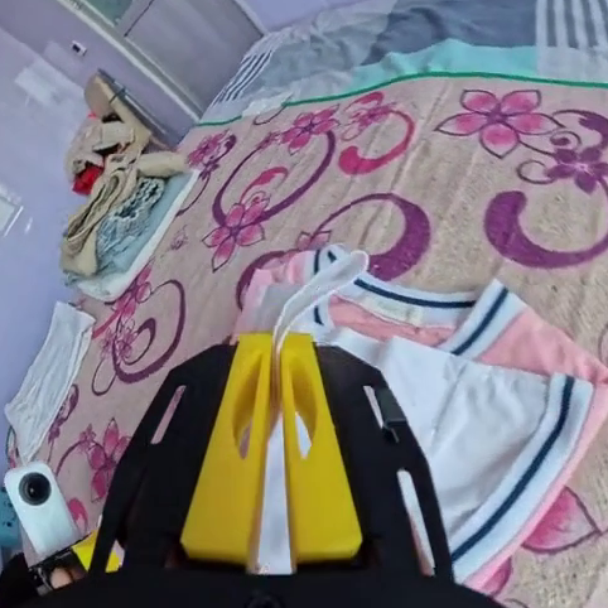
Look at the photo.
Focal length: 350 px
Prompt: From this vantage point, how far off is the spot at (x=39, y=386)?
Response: Depth: 703 mm.

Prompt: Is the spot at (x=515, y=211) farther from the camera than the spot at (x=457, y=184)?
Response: No.

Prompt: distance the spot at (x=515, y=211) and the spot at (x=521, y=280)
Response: Looks like 78 mm.

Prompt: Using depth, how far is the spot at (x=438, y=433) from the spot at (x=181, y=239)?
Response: It comes to 585 mm.

